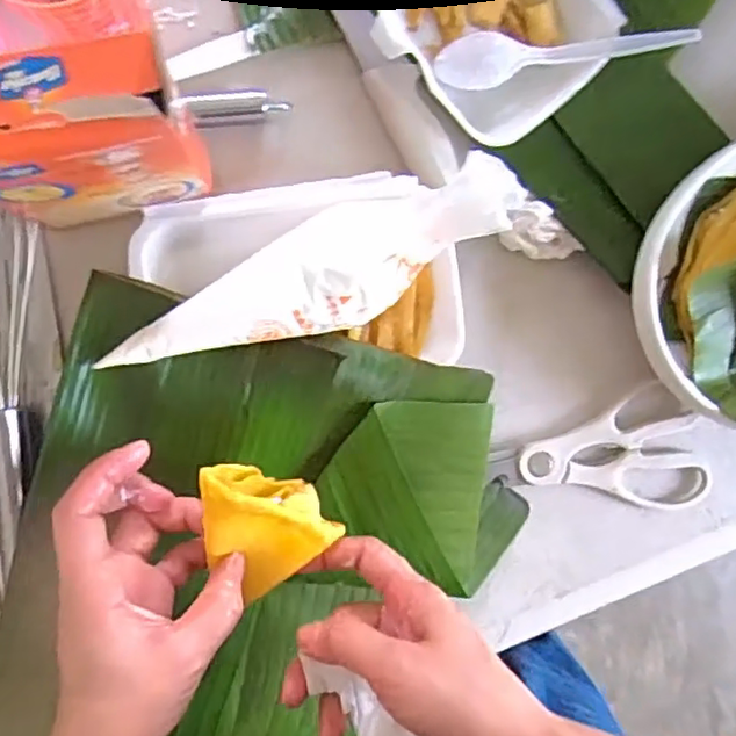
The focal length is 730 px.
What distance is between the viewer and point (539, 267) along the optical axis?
0.442 m

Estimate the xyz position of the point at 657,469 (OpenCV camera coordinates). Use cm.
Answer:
(18.0, 6.3, 45.3)

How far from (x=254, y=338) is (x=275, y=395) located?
0.037 m

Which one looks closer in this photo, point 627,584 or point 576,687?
point 627,584

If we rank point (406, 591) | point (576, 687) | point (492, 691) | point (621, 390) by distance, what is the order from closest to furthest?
point (492, 691) < point (406, 591) < point (621, 390) < point (576, 687)

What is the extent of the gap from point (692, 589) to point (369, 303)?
3.620 feet

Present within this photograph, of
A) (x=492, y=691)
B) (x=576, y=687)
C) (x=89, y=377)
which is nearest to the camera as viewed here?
(x=492, y=691)

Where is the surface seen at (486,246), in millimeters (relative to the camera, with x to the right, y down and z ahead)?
(71, -73, 435)

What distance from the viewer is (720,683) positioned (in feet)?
4.099

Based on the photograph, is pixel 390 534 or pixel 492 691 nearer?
pixel 492 691

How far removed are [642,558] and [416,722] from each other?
0.700 feet

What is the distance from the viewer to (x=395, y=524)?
16.55 inches

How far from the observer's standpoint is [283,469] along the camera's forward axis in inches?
16.45

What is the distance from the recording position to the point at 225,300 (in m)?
0.391

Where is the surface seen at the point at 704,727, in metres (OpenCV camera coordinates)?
(0.572, 0.612, 1.239)

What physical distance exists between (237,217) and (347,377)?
109mm

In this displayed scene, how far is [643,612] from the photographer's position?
4.107 feet

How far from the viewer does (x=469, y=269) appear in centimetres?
43.7

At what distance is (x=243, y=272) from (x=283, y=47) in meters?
0.137

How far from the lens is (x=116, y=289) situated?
1.297 ft

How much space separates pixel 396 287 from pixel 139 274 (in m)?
0.141

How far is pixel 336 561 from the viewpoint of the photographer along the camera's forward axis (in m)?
0.388

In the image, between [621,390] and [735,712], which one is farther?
[735,712]
